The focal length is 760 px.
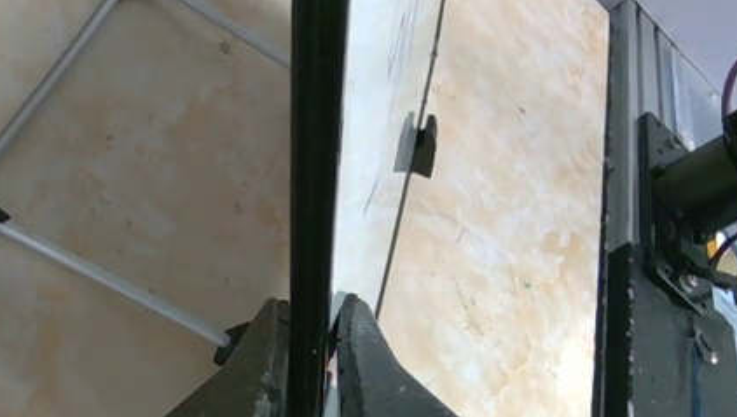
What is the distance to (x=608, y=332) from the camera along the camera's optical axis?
1.529 feet

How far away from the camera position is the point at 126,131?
0.925 feet

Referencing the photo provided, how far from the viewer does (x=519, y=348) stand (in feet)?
1.277

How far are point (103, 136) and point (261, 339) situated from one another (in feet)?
0.588

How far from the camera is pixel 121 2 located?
0.314 meters

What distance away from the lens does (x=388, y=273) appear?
1.142ft

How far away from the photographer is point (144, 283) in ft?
0.839

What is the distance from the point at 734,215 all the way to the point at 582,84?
152mm

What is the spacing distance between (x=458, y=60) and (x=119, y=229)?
29.8 centimetres

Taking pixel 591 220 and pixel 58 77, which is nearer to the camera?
pixel 58 77

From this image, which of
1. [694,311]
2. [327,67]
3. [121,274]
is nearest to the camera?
[327,67]

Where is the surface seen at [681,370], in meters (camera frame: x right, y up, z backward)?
(0.196, -0.102, -0.486)

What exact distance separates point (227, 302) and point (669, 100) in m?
0.588

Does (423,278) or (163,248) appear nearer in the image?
(163,248)

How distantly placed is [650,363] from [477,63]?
220 mm

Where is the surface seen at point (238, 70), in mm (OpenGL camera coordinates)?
(-60, 63, -343)

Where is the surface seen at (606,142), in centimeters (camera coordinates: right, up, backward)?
(18.4, 5.2, -60.3)

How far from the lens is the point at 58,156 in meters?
0.257

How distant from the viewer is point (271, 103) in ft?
1.138

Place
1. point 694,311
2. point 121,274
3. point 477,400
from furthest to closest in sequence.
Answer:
point 694,311 → point 477,400 → point 121,274

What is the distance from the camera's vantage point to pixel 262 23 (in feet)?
1.223

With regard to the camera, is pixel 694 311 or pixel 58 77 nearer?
pixel 58 77

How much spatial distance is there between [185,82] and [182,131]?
2.7cm
